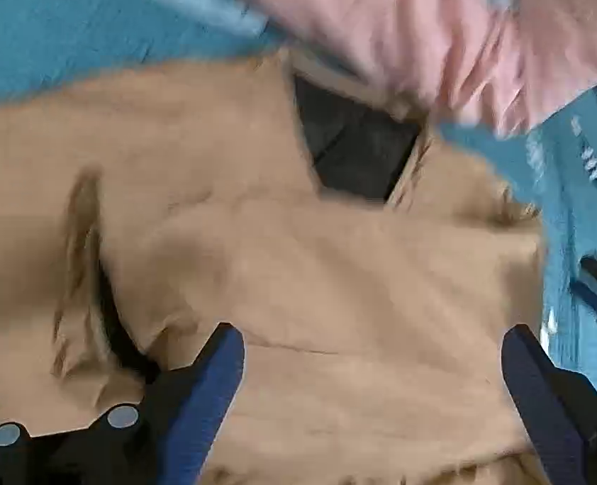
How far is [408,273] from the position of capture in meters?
0.28

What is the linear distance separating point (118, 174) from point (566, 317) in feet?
1.67

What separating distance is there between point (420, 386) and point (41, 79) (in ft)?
0.92

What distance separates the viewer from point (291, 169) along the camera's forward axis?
0.24 metres

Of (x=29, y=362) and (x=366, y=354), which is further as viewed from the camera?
(x=366, y=354)

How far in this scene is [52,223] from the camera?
0.16 m

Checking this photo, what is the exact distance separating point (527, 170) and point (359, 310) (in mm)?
339

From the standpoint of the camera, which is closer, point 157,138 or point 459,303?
point 157,138

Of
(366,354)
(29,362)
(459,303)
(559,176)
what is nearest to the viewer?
(29,362)

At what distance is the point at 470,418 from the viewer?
10.93 inches

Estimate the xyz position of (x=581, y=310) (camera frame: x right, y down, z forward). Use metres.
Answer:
(0.375, 0.097, 0.489)

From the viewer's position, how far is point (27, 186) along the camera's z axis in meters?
0.15

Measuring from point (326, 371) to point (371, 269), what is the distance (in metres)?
0.07

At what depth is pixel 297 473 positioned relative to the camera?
0.21 m

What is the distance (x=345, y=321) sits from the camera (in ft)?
0.80

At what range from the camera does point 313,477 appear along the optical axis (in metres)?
0.21

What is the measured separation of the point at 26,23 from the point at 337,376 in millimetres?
253

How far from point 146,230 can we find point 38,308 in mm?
59

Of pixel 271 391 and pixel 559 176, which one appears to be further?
pixel 559 176

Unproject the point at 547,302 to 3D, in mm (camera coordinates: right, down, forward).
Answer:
(279, 72, 432)

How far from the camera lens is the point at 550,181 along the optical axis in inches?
19.66

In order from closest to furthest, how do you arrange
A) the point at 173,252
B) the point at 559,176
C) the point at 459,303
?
the point at 173,252 → the point at 459,303 → the point at 559,176

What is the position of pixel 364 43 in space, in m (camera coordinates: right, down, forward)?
(0.044, -0.144, 0.290)
